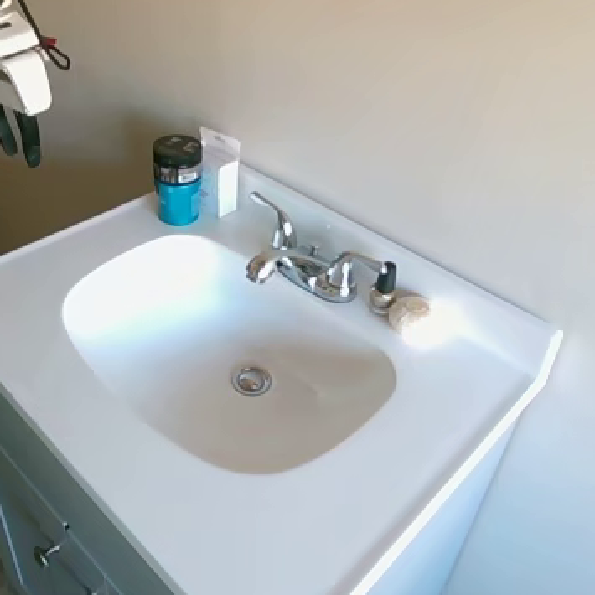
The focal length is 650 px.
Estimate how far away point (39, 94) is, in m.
0.84
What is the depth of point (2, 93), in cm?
87.1
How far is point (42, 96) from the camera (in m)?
0.84
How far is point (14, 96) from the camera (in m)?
0.85
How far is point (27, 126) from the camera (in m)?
0.90
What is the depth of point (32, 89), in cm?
83.2
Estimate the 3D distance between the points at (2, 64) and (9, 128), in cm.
16.7
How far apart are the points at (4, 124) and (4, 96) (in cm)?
9.2
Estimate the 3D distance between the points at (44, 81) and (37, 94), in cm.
2.0
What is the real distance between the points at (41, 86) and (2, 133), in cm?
15.7
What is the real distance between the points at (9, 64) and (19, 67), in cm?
1.2
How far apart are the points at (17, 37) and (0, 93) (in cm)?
9.4
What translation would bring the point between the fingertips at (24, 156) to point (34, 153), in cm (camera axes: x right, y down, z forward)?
2.5, -0.1, -3.3
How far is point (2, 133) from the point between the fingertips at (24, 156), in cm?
4.6
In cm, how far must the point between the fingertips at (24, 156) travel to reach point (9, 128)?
4.7
